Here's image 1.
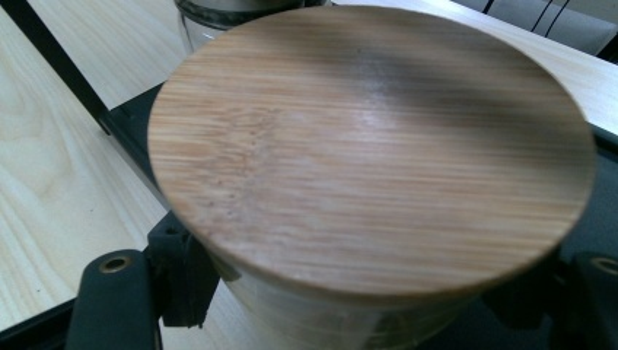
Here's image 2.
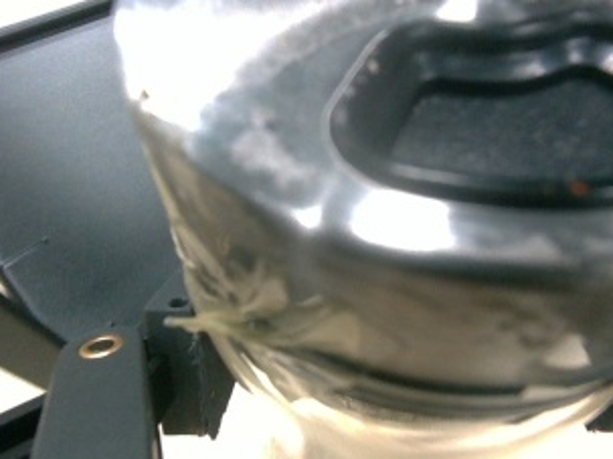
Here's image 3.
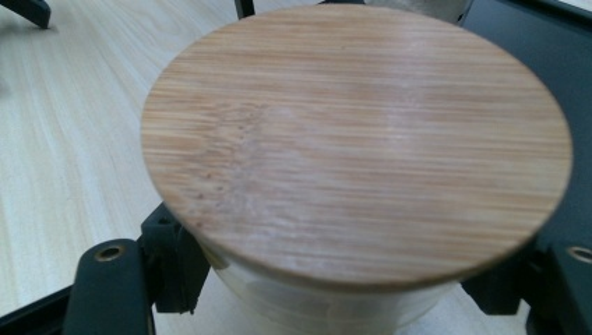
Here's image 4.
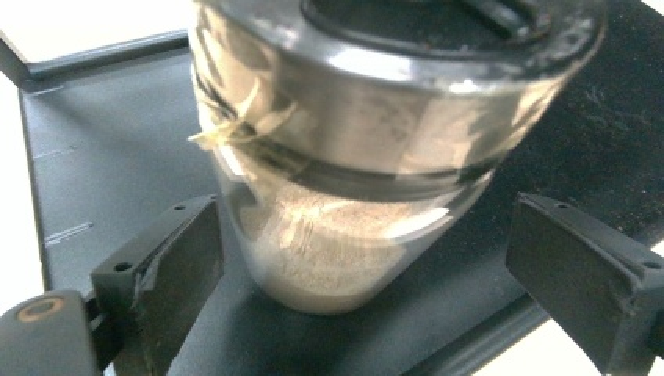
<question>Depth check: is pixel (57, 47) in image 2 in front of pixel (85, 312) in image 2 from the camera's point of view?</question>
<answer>No</answer>
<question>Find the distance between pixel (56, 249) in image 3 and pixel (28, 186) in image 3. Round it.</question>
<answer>5 cm</answer>
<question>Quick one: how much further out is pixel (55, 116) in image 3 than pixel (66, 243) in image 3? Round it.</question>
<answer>5 cm</answer>
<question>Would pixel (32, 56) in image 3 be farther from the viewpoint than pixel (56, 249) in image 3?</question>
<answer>Yes</answer>
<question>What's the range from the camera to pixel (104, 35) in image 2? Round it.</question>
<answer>25 cm</answer>
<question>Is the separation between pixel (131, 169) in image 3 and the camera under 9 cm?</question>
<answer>No</answer>
